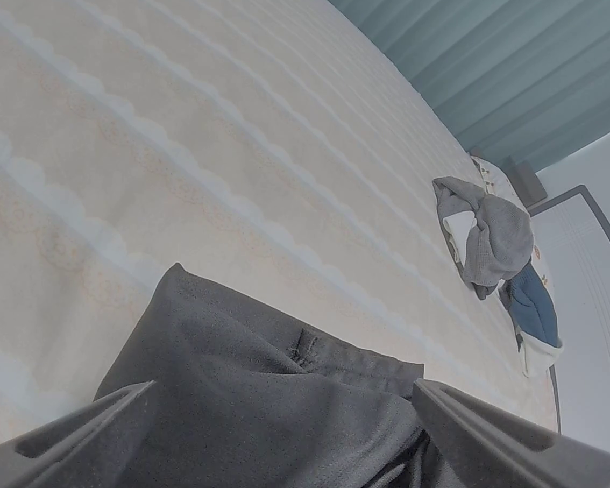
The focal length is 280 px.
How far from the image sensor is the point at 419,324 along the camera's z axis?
282 millimetres

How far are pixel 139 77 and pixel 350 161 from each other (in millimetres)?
237

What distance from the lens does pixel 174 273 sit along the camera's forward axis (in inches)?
5.32

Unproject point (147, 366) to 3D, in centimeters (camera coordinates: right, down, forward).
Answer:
(-6.5, 5.1, 9.9)

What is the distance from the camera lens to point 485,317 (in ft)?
1.457

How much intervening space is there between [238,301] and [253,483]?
0.302 feet

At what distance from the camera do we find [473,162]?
1.185m

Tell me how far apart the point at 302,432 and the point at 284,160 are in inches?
8.17

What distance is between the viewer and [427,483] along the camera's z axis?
0.520 ft

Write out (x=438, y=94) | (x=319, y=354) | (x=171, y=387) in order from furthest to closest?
1. (x=438, y=94)
2. (x=319, y=354)
3. (x=171, y=387)

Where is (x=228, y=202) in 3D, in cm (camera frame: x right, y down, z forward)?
(-5.2, -2.8, 18.4)

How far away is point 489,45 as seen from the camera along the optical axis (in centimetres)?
100.6

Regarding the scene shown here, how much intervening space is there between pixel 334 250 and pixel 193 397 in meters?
0.162

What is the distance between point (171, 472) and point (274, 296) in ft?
0.377

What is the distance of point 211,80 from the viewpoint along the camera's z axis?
0.224 m

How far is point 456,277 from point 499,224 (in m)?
0.133

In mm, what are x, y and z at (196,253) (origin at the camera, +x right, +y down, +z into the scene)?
(-63, 5, 153)

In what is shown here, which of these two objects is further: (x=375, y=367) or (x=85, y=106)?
(x=375, y=367)

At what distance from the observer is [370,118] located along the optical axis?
44.6 centimetres

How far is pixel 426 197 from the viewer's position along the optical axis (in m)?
0.461

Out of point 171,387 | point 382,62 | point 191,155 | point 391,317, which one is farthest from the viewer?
point 382,62

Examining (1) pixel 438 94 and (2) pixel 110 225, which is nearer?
(2) pixel 110 225

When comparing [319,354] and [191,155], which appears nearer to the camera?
[319,354]
